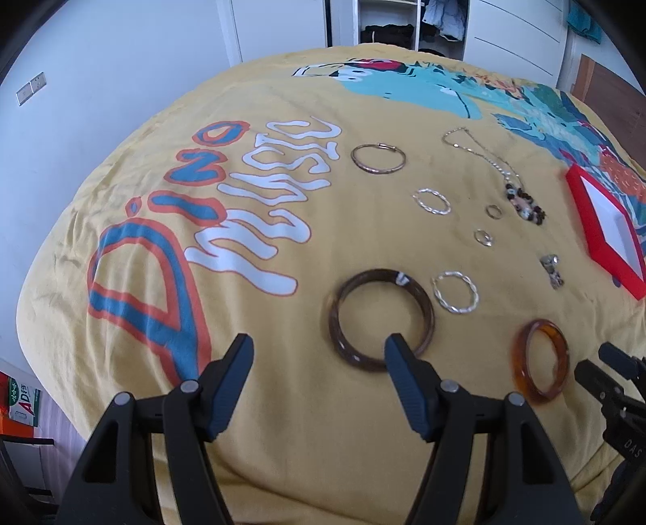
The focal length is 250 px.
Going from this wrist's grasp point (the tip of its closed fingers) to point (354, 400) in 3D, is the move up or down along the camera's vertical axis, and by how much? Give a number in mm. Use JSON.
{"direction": "down", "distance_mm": 44}

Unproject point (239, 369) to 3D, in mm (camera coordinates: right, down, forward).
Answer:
(-33, 41, 94)

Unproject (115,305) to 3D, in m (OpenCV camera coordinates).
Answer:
(-0.192, 0.031, 0.173)

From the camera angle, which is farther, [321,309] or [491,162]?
[491,162]

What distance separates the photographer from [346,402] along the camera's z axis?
0.453 feet

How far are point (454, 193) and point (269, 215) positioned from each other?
200mm

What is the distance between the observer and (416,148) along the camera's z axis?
0.28 metres

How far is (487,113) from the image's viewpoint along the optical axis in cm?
37.1

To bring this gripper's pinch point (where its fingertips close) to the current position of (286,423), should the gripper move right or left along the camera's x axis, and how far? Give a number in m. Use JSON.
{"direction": "left", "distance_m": 0.020}

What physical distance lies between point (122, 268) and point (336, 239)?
0.22m

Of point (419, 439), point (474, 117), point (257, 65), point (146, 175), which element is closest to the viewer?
point (419, 439)

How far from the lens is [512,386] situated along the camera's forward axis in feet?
0.43

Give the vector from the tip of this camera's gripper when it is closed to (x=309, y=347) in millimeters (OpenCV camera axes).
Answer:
(-6, 14, 27)

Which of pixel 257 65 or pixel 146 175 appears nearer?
pixel 146 175

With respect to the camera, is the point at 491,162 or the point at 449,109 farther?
the point at 449,109

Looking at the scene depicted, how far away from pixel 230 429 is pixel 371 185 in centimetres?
25.0

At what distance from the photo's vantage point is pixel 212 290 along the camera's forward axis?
0.18 meters

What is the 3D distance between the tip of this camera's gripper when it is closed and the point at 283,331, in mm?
40

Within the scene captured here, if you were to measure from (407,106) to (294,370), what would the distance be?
45.7cm

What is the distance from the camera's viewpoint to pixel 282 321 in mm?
166

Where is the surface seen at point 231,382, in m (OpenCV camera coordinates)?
(-0.034, 0.042, 0.084)

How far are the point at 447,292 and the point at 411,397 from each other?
0.403ft

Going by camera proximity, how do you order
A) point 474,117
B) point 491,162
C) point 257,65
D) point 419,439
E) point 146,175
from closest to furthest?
point 419,439, point 491,162, point 146,175, point 474,117, point 257,65

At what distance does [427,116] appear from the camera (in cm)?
33.4

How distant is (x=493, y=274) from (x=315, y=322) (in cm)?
16.3

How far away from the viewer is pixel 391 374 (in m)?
0.10

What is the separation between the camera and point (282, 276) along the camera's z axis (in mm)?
184
